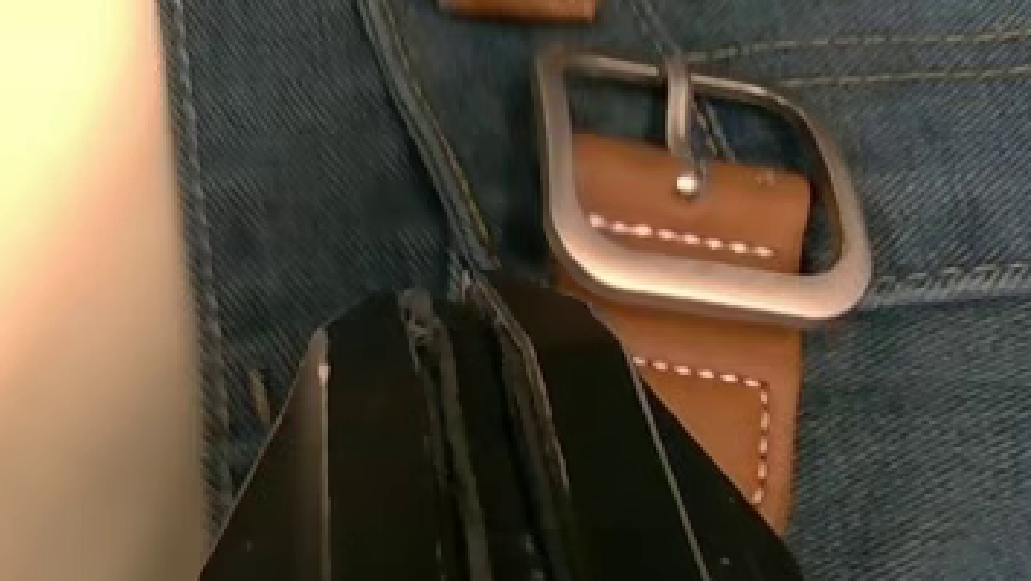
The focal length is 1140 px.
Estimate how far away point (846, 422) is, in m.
0.134
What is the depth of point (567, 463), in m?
0.065
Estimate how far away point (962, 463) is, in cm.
13.2
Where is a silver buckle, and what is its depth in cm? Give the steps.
Pixel: (631, 274)
Edge pixels: (543, 164), (862, 226)
Size in pixels = √((862 - 543)² + (226 - 164)²) = 325 px
Real size ≈ 3.8 cm
Distance from the camera = focal length · real size / size in pixels = 1140 · 3.8 / 325 = 13.3 cm
